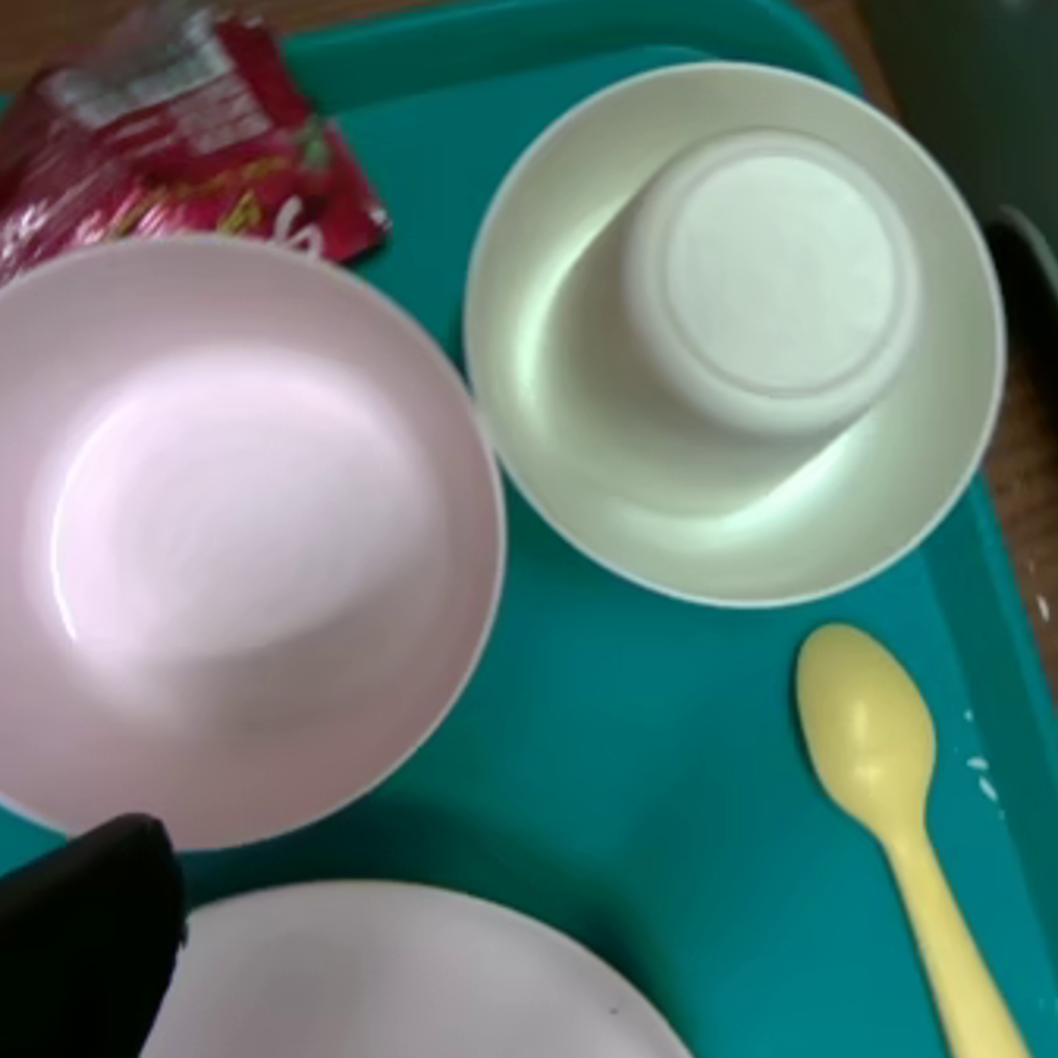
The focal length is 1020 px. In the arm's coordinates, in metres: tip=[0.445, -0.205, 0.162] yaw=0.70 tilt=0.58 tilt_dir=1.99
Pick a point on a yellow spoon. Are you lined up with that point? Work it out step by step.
Yellow spoon: pixel (868, 726)
Going straight down, the gripper lands at: (551, 708)
Gap right in the picture ≈ 0.078 m
Gap up in the picture ≈ -0.005 m
Picture right, in the arm's axes = (cos(yaw), sin(yaw)) = (cos(0.70), sin(0.70)) = (0.765, 0.644)
Picture up, in the arm's axes = (-sin(yaw), cos(yaw)) = (-0.644, 0.765)
Move = gap right × picture right + gap up × picture up = 0.078 × (0.765, 0.644) + (-0.005) × (-0.644, 0.765) = (0.063, 0.046) m
Target = tip + move = (0.445, -0.205) + (0.063, 0.046) = (0.508, -0.159) m
Length of the move = √(0.063² + 0.046²) = 0.078 m
Lined up (within 0.02 m)? 0.078 ≥ 0.02, so no
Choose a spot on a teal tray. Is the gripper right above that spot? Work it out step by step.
Teal tray: pixel (610, 802)
Going straight down, the gripper lands at: (551, 708)
Gap right in the picture ≈ 0.015 m
Gap up in the picture ≈ -0.023 m
Picture right, in the arm's axes = (cos(yaw), sin(yaw)) = (cos(0.70), sin(0.70)) = (0.765, 0.644)
Picture up, in the arm's axes = (-sin(yaw), cos(yaw)) = (-0.644, 0.765)
Move = gap right × picture right + gap up × picture up = 0.015 × (0.765, 0.644) + (-0.023) × (-0.644, 0.765) = (0.026, -0.008) m
Target = tip + move = (0.445, -0.205) + (0.026, -0.008) = (0.471, -0.213) m
Length of the move = √(0.026² + (-0.008)²) = 0.027 m
Lined up (within 0.02 m)? 0.027 ≥ 0.02, so no
